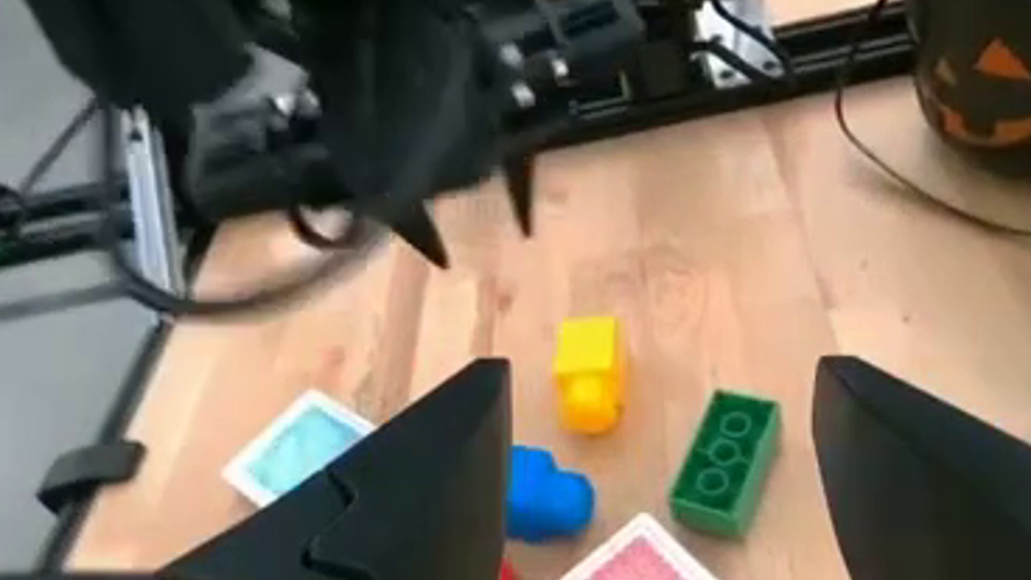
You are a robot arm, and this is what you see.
Input: I'm about to grab the green block near <721, 480>. How wide is it?
1. 5.8 cm 2. 3.5 cm
Output: 2
Input: Grasp planning: width of the yellow block near <589, 346>?
1. 0.8 cm 2. 7.1 cm 3. 3.5 cm 4. 1.7 cm
Output: 3
Input: Can u tell how long the yellow block near <589, 346> is
1. 3.8 cm 2. 9.8 cm 3. 6.1 cm
Output: 3
Input: Please estimate how far the green block near <721, 480> lies from the yellow block near <589, 346>.
1. 1.1 cm 2. 2.3 cm 3. 4.8 cm 4. 10.0 cm
Output: 4
